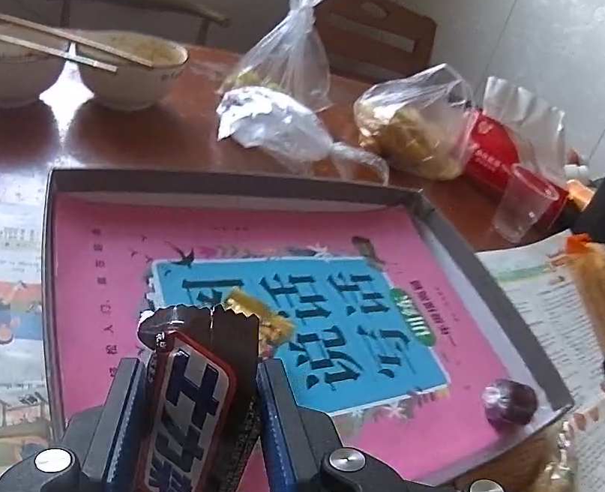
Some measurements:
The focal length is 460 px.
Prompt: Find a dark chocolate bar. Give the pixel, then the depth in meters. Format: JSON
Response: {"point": [196, 418], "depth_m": 0.100}

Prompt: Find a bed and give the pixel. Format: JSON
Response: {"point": null}

